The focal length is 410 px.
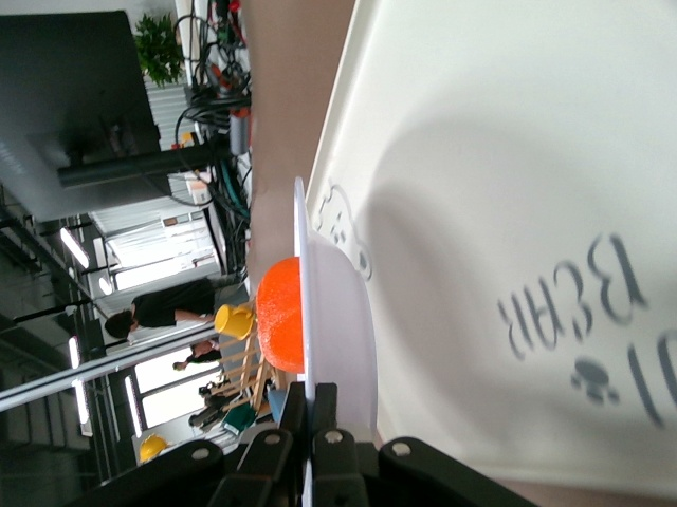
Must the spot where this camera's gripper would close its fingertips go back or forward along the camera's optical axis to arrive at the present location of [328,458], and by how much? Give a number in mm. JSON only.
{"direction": "back", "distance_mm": 57}

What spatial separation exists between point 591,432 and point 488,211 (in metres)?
0.106

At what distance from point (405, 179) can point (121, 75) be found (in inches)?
26.57

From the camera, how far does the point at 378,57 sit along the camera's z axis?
24.4 cm

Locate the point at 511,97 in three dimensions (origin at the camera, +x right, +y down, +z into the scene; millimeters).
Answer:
(69, -64, 164)

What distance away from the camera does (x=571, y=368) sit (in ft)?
0.572

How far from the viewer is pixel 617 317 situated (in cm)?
14.9

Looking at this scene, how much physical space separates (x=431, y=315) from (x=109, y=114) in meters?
0.747

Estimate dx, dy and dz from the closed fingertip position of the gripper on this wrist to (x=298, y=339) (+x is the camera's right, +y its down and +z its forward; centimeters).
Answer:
(-1.1, -1.6, 4.7)

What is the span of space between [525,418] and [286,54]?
14.55 inches

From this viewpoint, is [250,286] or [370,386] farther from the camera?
[250,286]

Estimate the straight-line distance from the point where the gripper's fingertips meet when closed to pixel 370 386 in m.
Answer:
0.025

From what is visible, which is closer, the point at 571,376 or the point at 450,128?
the point at 571,376

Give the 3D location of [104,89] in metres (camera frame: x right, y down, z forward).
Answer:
(-0.416, -0.292, 0.712)

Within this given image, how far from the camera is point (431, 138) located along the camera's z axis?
0.220m

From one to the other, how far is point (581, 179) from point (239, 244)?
37.16 inches

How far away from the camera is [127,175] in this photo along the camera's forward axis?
0.831 m

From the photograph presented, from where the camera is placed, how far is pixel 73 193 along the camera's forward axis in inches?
33.31

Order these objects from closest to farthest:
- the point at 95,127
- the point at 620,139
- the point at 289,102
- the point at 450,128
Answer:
the point at 620,139 → the point at 450,128 → the point at 289,102 → the point at 95,127

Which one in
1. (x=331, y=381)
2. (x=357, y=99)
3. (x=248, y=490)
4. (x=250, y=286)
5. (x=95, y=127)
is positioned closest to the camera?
(x=248, y=490)

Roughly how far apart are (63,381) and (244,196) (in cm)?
109.2

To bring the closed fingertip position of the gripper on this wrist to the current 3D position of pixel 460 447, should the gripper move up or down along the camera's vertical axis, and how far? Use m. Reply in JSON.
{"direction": "down", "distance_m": 0.073}

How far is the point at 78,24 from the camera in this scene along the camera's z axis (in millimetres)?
624

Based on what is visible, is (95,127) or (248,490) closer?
(248,490)

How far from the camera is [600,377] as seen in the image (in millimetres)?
163

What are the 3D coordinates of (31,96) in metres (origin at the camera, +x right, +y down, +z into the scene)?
(-0.514, -0.263, 0.672)

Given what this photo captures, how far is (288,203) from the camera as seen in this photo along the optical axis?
0.539 m
